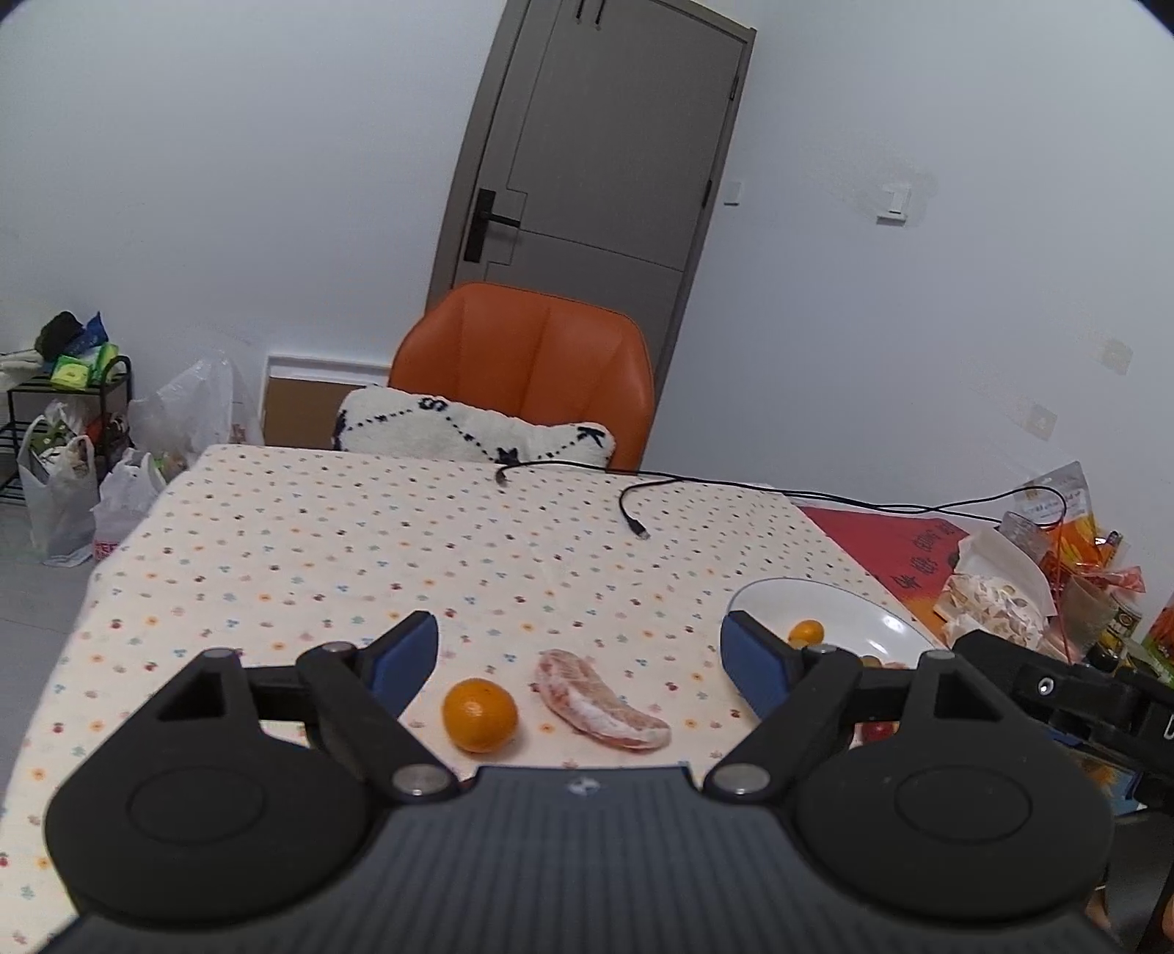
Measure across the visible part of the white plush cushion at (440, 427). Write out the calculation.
Real span: about 46.8 cm
Edge pixels: (337, 415), (613, 448)
Span in pixels = sqrt((613 - 337)^2 + (448 - 415)^2) = 278 px
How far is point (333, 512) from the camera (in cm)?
41.9
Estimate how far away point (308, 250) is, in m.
1.38
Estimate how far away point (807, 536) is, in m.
0.62
